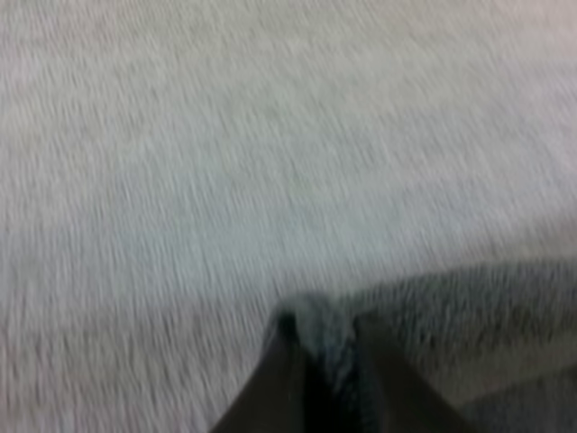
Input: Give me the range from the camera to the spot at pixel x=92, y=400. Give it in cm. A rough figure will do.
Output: Approx. 18 cm.
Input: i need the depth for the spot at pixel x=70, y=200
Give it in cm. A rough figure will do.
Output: Approx. 20 cm.
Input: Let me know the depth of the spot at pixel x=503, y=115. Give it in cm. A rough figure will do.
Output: Approx. 31 cm.
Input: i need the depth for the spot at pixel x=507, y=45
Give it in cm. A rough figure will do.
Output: Approx. 33 cm.
